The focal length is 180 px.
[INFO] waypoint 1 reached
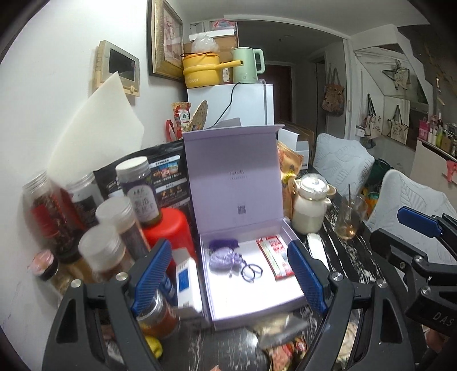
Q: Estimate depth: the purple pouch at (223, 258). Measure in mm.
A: 371 millimeters
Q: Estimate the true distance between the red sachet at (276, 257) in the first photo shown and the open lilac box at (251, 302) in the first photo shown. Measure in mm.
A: 130 millimeters
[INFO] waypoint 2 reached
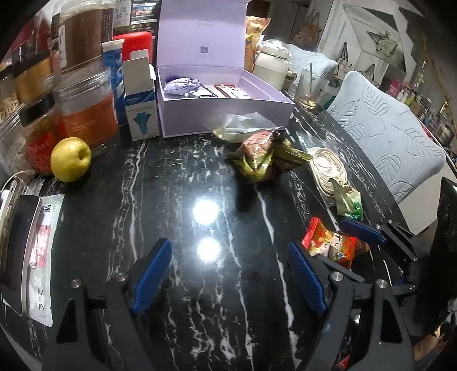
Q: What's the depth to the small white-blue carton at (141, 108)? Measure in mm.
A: 185 millimeters
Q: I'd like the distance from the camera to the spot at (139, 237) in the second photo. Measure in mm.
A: 142 millimeters
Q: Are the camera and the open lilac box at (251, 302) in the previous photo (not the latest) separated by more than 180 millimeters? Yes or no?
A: yes
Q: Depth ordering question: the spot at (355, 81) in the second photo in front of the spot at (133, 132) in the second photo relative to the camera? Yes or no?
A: no
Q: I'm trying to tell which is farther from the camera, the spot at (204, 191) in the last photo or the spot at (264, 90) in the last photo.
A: the spot at (264, 90) in the last photo
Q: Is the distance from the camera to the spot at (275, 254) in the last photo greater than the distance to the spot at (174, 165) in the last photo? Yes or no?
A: no
